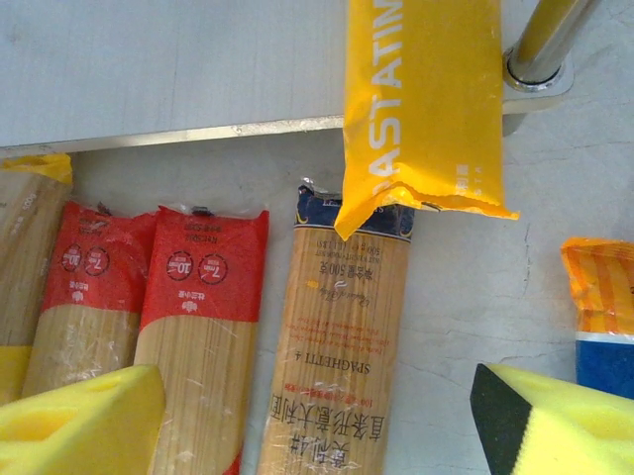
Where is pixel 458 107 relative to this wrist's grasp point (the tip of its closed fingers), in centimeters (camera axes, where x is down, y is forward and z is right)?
(-9.8, 9.2, 6.8)

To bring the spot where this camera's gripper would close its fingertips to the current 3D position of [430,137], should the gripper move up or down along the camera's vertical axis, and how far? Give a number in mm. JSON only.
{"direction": "up", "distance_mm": 82}

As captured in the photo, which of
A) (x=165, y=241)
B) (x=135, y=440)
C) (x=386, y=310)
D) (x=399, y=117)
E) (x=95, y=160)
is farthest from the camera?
(x=95, y=160)

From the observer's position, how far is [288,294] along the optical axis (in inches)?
10.10

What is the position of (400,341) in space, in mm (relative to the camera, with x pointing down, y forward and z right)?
(68, 256, 58)

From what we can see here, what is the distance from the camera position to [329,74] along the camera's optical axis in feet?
0.761

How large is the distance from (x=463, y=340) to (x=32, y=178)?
33.9 cm

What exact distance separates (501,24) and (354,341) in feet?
0.657

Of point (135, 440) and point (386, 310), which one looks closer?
point (135, 440)

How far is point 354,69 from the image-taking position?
0.667 ft

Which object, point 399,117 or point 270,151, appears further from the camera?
point 270,151

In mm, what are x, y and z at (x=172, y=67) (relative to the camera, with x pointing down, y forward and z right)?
(-113, 255, -92)

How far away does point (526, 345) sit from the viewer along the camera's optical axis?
240 millimetres

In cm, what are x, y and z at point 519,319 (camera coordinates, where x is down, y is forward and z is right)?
(5.1, 24.4, 13.1)

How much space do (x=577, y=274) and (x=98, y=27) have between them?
0.353 m

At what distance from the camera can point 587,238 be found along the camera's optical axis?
0.218 meters

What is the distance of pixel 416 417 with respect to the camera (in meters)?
0.246

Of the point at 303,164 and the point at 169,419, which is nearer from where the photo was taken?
the point at 169,419

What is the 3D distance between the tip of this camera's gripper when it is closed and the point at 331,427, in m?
0.157

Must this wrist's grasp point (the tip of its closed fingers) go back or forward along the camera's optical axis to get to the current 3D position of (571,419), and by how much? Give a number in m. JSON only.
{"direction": "back", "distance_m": 0.028}

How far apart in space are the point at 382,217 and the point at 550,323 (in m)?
0.123

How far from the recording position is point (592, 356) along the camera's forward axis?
208 millimetres

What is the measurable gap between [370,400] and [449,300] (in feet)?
0.268

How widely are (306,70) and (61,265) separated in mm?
225

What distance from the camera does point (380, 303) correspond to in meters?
0.241

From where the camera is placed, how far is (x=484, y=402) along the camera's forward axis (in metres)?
0.087

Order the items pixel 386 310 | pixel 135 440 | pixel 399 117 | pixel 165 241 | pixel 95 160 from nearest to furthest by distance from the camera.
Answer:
1. pixel 135 440
2. pixel 399 117
3. pixel 386 310
4. pixel 165 241
5. pixel 95 160
